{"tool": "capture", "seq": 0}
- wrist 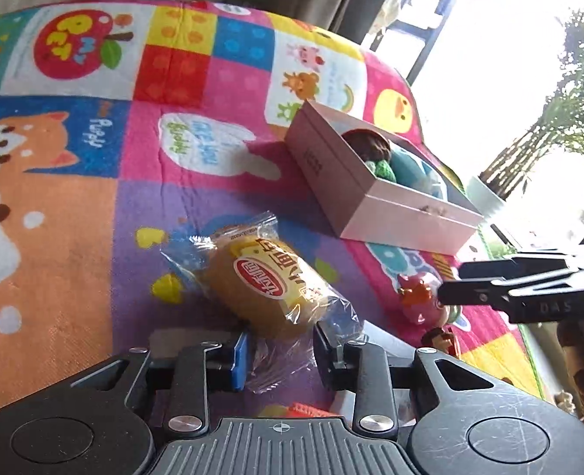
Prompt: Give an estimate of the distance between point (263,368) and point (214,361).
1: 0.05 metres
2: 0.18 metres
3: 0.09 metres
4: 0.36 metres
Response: 1

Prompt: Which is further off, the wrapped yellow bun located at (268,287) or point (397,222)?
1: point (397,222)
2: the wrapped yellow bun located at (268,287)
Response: 1

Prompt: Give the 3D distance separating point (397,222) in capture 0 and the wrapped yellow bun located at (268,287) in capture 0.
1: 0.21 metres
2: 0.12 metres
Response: 1

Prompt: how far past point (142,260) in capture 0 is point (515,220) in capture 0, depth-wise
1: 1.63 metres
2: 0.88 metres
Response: 1

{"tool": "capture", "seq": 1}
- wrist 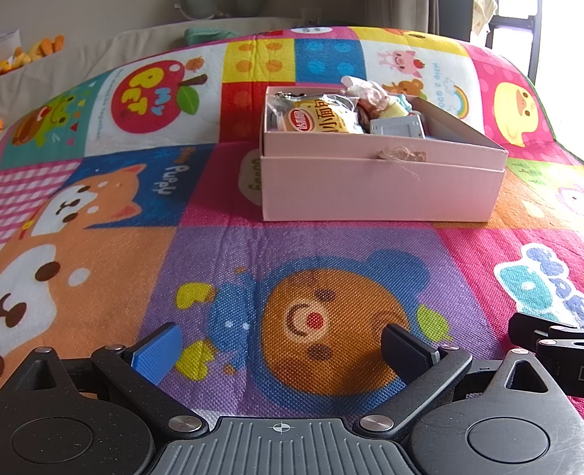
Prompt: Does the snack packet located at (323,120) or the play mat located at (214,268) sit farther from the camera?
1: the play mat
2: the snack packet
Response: 2

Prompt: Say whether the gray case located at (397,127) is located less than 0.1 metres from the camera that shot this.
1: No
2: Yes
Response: 1

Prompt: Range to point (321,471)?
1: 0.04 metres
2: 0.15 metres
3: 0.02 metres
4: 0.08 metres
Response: 1

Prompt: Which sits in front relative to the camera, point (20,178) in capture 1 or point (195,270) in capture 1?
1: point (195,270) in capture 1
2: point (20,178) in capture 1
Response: 1

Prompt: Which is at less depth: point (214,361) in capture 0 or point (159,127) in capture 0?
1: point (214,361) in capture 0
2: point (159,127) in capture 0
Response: 1

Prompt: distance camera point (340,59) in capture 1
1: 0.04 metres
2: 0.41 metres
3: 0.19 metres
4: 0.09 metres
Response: 2

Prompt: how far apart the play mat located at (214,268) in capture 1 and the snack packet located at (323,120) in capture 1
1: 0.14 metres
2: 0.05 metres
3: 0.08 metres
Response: 1

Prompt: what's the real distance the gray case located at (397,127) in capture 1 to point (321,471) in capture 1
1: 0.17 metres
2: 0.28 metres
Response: 2

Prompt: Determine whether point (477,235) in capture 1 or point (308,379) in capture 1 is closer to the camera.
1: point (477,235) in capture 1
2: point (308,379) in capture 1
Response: 2

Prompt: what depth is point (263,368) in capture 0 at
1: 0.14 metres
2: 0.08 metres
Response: 1

